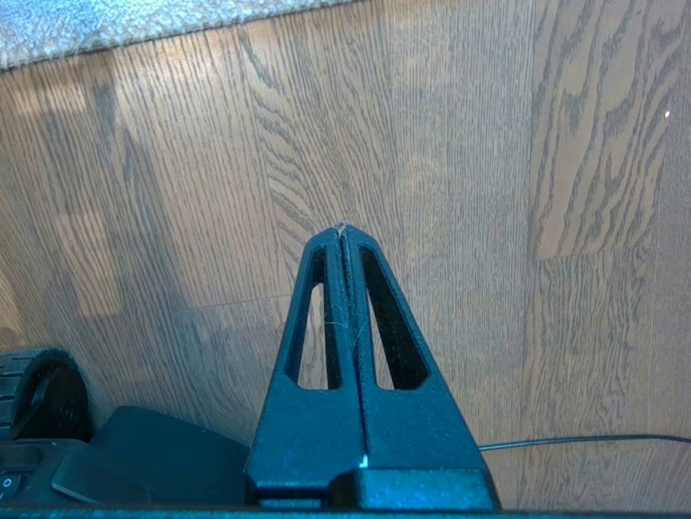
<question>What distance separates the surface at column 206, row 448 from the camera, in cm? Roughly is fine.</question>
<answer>Approximately 50 centimeters</answer>
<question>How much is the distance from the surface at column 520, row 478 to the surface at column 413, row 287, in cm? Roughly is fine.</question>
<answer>Approximately 32 centimeters</answer>
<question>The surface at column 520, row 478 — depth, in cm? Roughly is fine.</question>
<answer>Approximately 63 centimeters</answer>
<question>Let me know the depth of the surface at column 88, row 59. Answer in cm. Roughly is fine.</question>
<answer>Approximately 40 centimeters</answer>
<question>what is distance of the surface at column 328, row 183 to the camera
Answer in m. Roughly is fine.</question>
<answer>Approximately 0.46 meters</answer>
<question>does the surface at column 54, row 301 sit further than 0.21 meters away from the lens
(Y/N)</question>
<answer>Y</answer>
